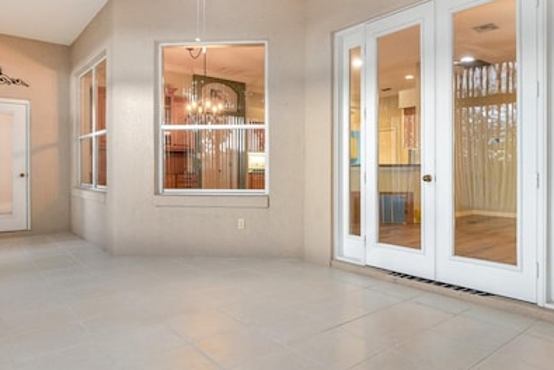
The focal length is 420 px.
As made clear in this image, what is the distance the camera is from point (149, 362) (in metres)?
2.36

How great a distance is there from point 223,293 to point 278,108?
2.17 meters

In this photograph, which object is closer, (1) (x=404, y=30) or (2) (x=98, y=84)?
(1) (x=404, y=30)

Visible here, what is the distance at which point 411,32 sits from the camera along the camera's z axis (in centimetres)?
363

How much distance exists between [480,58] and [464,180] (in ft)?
3.18

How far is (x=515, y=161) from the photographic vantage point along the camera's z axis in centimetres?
296

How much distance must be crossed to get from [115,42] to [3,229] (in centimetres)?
366

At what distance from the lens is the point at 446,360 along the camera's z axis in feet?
7.43

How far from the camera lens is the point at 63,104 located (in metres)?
7.08

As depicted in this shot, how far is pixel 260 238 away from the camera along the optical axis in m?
4.82

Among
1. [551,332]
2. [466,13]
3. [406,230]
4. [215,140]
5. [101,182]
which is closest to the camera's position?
[551,332]

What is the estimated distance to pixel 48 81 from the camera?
692 cm

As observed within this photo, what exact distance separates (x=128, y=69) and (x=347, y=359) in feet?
13.8

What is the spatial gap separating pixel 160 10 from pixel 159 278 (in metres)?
3.08

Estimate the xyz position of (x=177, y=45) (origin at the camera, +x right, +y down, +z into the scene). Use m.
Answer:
(-1.18, -1.68, 4.98)

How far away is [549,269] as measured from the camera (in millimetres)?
2833

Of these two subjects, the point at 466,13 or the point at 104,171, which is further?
the point at 104,171

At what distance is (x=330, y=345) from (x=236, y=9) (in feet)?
12.6

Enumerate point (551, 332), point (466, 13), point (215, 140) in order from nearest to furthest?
1. point (551, 332)
2. point (466, 13)
3. point (215, 140)

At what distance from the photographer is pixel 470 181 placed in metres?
3.25

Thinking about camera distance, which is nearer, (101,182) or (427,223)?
(427,223)

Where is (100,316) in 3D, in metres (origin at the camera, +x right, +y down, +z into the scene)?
(-1.24, 0.92, 3.09)

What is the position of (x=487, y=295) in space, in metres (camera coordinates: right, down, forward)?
(1.60, 0.83, 3.13)
